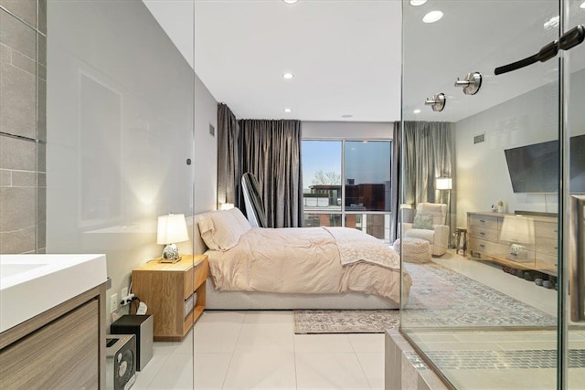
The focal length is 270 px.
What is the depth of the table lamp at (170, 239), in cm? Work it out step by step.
Edges: (172, 213), (172, 262)
True size ≈ 38.6 cm
Size in pixels = 262 - 213 = 49 px
Depth = focal length * true size / size in pixels = 270 * 38.6 / 49 = 212.7 cm
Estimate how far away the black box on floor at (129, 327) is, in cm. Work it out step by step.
Edges: (137, 314), (137, 371)
True size ≈ 35.8 cm
Size in pixels = 371 - 314 = 57 px
Depth = focal length * true size / size in pixels = 270 * 35.8 / 57 = 169.6 cm
